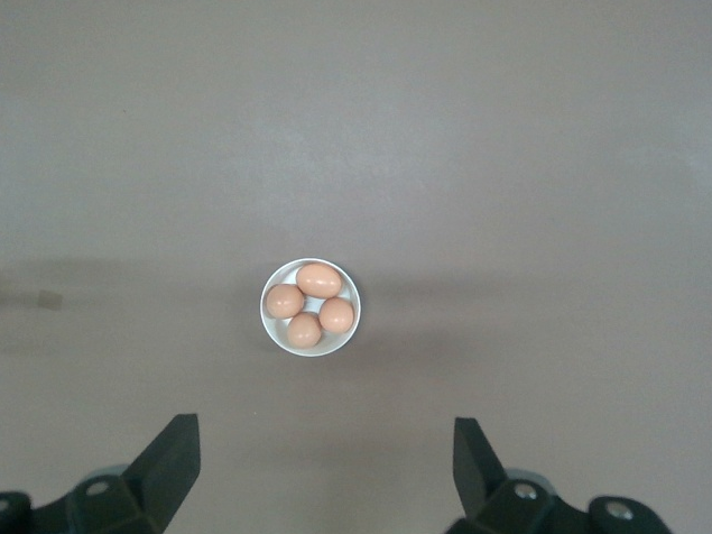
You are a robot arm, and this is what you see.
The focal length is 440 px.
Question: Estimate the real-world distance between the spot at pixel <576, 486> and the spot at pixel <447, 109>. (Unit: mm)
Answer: 542 mm.

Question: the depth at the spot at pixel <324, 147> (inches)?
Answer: 21.3 in.

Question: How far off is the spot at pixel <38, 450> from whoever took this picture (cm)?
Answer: 58.6 cm.

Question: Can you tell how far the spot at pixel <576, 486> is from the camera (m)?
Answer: 0.597 m.

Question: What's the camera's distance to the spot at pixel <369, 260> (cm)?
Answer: 55.9 cm.

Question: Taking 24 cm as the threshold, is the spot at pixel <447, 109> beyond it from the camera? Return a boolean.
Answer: True

